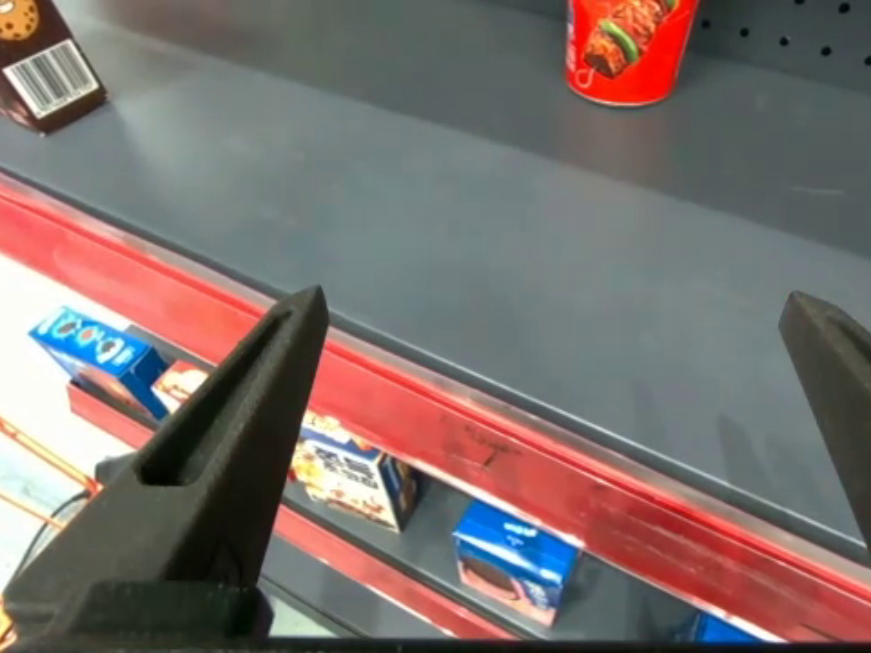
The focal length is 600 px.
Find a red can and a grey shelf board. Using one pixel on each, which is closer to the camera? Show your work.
Red can: at (625, 33), depth ≈ 31.7 cm
Grey shelf board: at (561, 243), depth ≈ 28.1 cm
Compare the depths: 28.1 < 31.7
Closer to the camera: grey shelf board
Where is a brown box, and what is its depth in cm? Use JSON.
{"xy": [13, 62], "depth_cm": 30.0}
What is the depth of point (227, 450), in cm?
8.1
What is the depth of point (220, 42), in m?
0.378
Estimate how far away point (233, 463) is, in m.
0.081
